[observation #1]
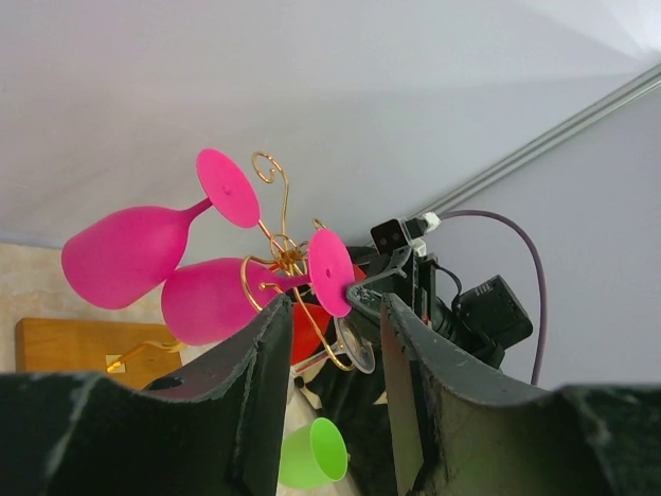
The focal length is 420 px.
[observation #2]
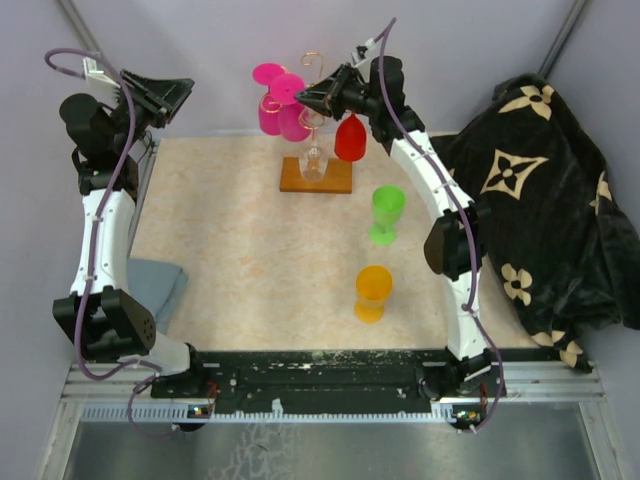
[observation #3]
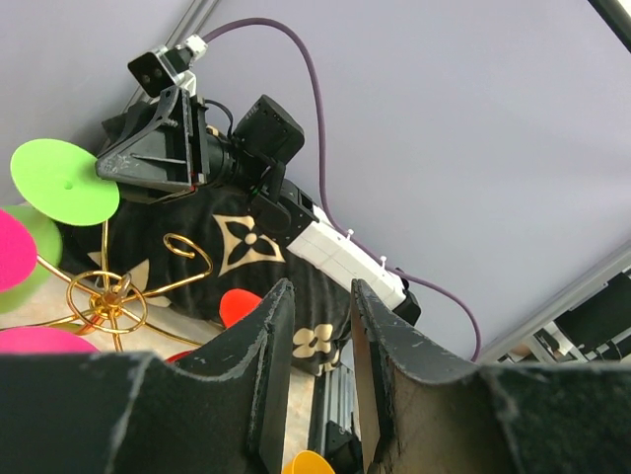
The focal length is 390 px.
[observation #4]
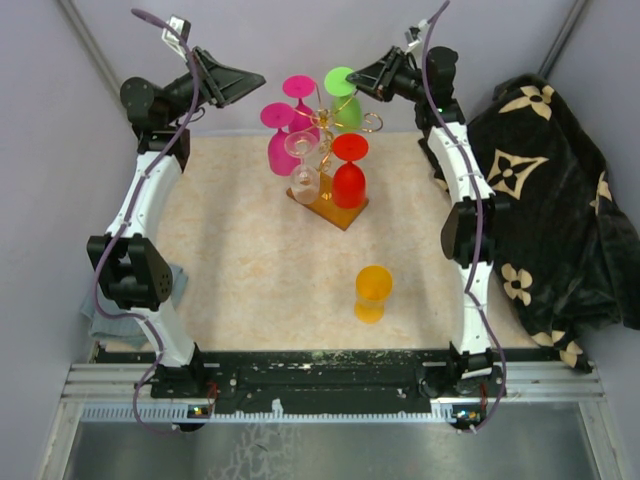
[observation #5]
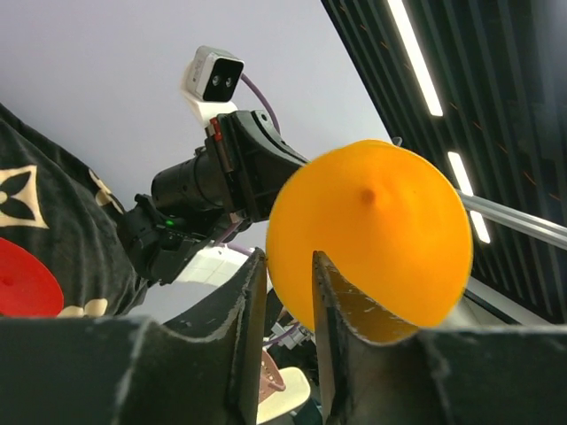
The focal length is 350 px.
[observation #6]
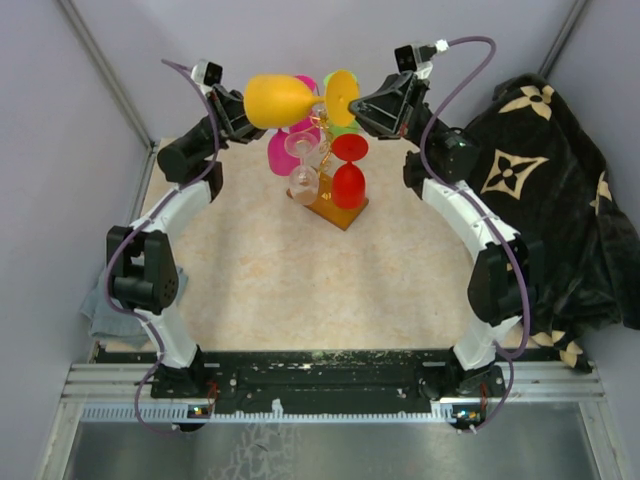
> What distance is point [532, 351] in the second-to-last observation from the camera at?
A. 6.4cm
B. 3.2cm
B. 3.2cm
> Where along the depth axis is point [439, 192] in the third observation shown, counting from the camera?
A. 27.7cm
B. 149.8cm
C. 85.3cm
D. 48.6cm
C. 85.3cm
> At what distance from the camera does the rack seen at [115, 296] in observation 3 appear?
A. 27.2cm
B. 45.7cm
A. 27.2cm
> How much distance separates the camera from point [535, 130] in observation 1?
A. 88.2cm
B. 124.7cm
A. 88.2cm
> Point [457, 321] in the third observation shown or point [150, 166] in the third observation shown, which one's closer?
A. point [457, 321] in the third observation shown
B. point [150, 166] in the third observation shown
B. point [150, 166] in the third observation shown
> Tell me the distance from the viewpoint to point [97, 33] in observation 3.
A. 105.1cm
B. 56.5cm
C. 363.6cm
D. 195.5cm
B. 56.5cm
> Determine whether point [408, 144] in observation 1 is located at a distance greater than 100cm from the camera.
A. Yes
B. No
B. No
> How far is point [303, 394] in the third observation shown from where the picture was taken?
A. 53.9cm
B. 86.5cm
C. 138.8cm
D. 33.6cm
B. 86.5cm
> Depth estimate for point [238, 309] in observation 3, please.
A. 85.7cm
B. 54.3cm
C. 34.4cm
C. 34.4cm
